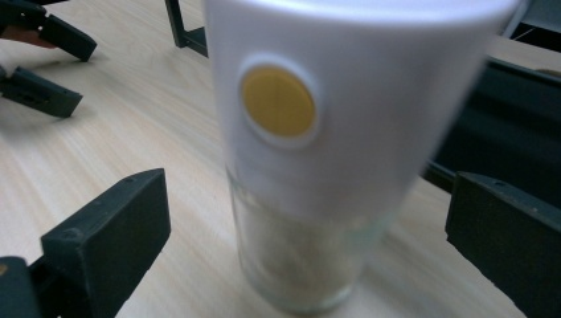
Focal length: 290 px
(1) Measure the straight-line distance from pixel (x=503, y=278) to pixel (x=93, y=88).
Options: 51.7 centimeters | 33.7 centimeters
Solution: 33.7 centimeters
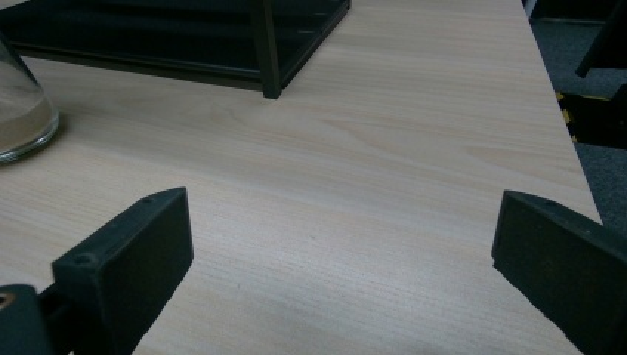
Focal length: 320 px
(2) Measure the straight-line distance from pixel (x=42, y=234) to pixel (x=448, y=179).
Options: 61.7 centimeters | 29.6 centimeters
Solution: 29.6 centimeters
